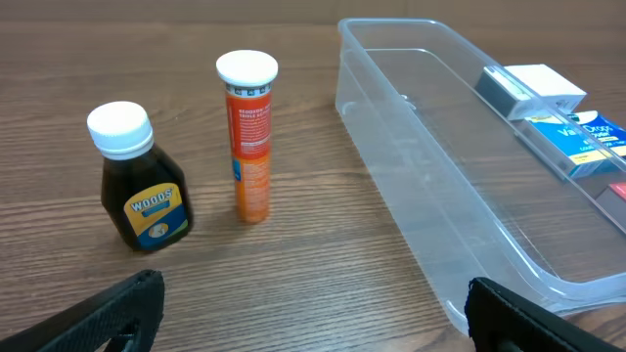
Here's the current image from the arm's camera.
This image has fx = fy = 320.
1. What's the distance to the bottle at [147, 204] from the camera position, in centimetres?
20.3
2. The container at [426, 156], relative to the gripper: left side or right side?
right
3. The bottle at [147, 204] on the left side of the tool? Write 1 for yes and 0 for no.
1
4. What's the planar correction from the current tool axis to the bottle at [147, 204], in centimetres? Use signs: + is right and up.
(-10.7, -3.3)
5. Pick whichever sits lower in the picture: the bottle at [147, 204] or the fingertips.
the fingertips
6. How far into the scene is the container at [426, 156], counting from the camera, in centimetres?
22.3
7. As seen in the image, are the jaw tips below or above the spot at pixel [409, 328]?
above
